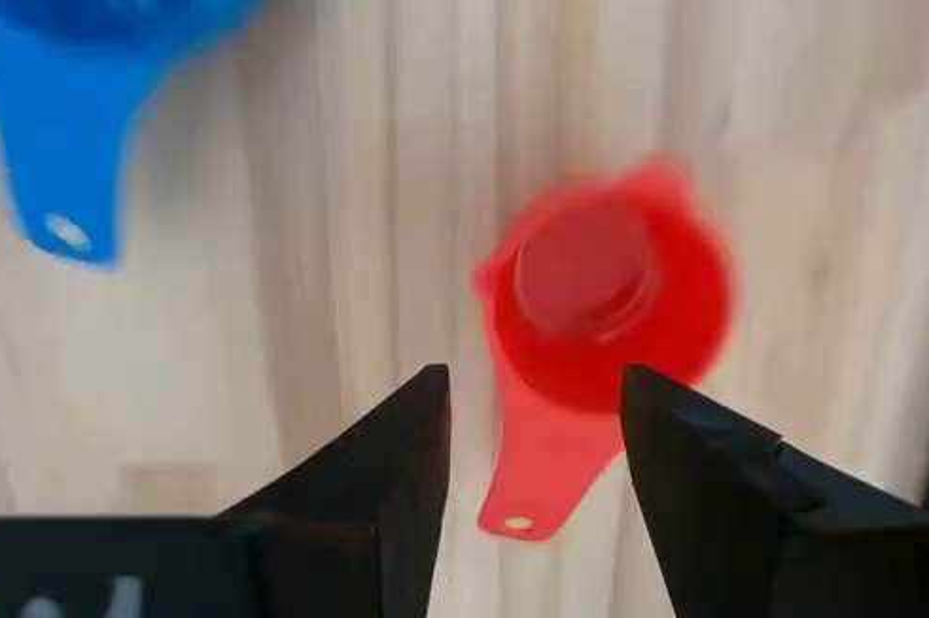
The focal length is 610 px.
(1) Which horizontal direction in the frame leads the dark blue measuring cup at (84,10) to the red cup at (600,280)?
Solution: right
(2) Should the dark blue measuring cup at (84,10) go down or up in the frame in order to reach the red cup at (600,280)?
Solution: down
